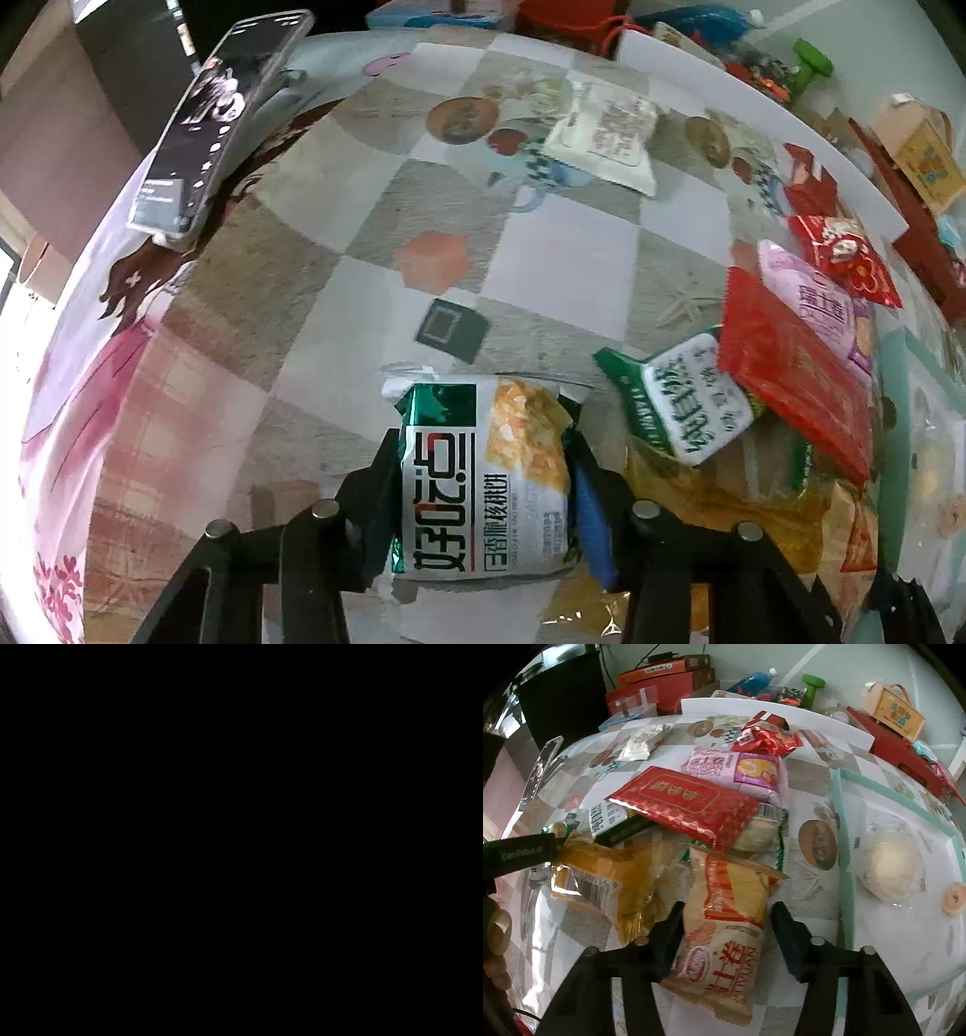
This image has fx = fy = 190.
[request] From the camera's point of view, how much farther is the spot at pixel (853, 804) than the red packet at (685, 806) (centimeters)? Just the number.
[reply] 5.2
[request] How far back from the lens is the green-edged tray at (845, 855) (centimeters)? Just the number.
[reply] 12.6
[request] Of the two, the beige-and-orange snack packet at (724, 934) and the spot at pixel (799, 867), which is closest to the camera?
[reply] beige-and-orange snack packet at (724, 934)
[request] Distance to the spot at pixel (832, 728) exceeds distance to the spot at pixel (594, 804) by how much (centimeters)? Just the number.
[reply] 7.9
